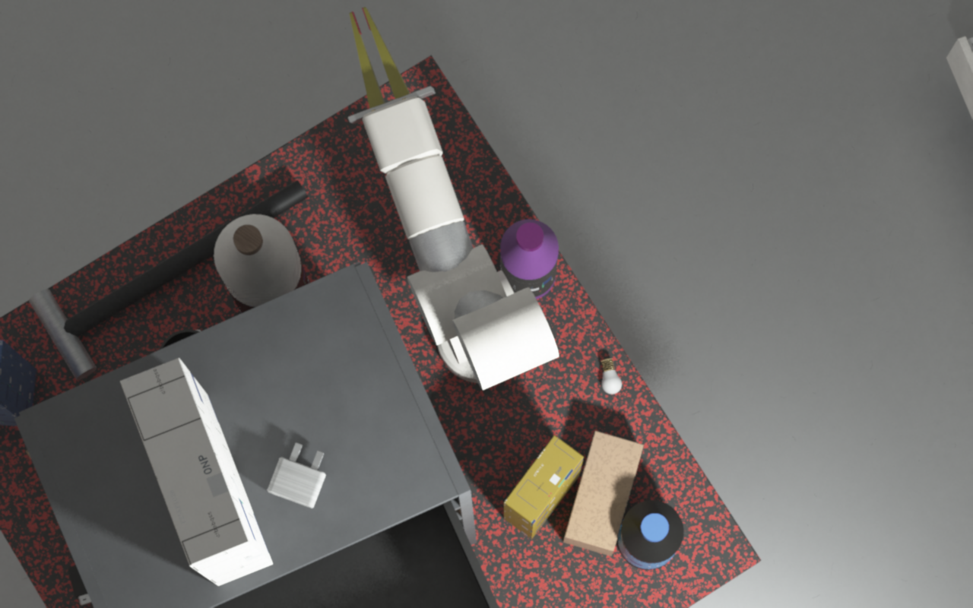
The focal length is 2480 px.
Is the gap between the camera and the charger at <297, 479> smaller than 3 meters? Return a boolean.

true

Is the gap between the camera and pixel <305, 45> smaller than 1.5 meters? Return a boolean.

false

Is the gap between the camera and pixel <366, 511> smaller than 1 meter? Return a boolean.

false

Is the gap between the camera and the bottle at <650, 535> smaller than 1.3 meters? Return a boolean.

false

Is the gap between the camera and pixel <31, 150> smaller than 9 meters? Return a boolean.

true

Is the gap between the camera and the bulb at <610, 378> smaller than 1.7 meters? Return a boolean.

false

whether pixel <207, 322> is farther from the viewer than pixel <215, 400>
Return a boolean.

true

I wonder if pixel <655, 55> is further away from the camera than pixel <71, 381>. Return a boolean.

true

